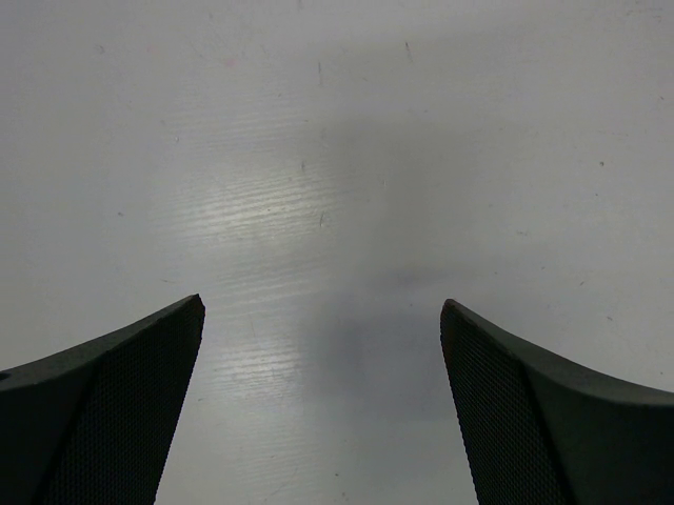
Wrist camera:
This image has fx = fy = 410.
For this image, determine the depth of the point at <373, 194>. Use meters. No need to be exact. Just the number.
0.29
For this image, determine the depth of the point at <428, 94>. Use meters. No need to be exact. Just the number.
0.29
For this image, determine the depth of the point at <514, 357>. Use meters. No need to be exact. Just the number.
0.09
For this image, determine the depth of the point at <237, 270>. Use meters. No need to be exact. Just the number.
0.29
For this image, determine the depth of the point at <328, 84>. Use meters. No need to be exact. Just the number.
0.29
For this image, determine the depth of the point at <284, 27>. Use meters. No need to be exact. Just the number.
0.29
